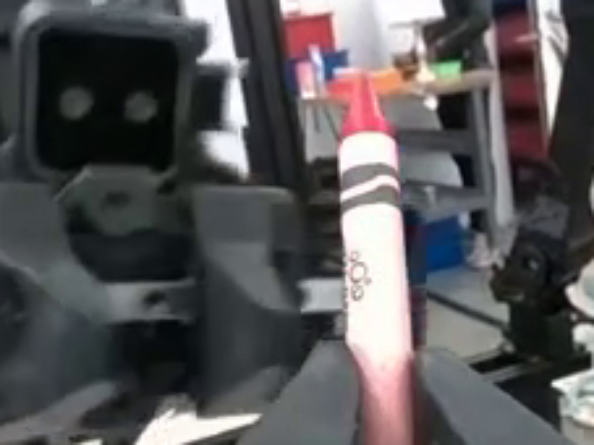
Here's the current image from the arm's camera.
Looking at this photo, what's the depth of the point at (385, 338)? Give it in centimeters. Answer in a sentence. From the lens, the point at (385, 338) is about 10.4 centimetres away.
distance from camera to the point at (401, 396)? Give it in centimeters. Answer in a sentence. The point at (401, 396) has a depth from the camera of 10.1 centimetres.
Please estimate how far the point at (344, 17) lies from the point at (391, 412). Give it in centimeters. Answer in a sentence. A straight line from the point at (344, 17) to the point at (391, 412) would be 377.7 centimetres long.
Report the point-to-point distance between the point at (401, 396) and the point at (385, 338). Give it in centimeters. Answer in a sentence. The 3D distance between the point at (401, 396) and the point at (385, 338) comes to 0.7 centimetres.
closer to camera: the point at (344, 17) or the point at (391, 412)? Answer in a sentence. Of the point at (344, 17) and the point at (391, 412), the shallower in depth is the point at (391, 412).
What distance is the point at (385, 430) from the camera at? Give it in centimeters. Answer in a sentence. From where the picture was taken, the point at (385, 430) is about 9.8 centimetres away.
